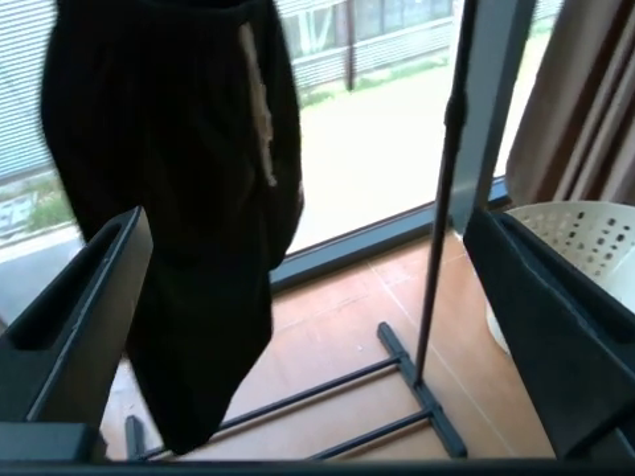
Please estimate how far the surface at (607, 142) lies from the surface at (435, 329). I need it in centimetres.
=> 67cm
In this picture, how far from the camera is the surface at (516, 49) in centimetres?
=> 105cm
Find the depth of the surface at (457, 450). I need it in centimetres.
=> 102cm
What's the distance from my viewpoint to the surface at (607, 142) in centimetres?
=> 117cm
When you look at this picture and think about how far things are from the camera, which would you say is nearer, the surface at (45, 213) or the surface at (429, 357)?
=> the surface at (45, 213)
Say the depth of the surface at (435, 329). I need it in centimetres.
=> 126cm
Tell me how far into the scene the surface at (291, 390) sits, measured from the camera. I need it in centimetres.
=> 116cm
